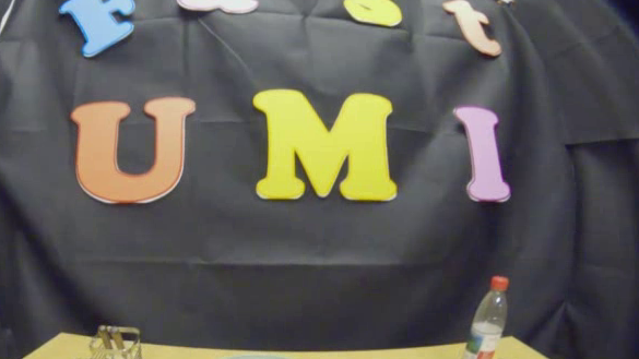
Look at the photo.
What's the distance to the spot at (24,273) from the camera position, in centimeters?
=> Approx. 61.3 cm
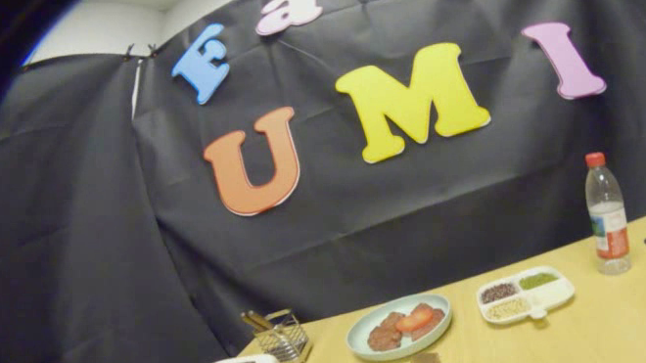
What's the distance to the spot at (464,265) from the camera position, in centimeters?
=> Approx. 72.2 cm
